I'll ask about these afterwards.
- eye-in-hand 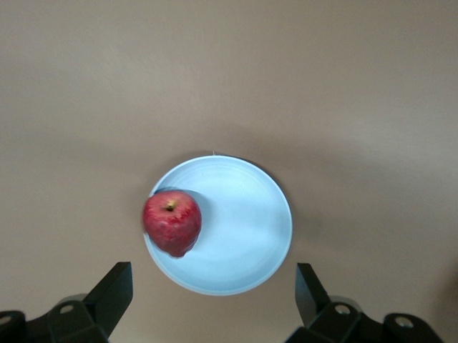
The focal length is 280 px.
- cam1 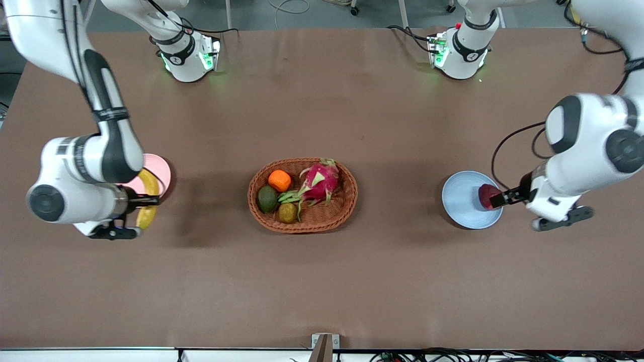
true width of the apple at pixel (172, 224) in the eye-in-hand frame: 0.077 meters
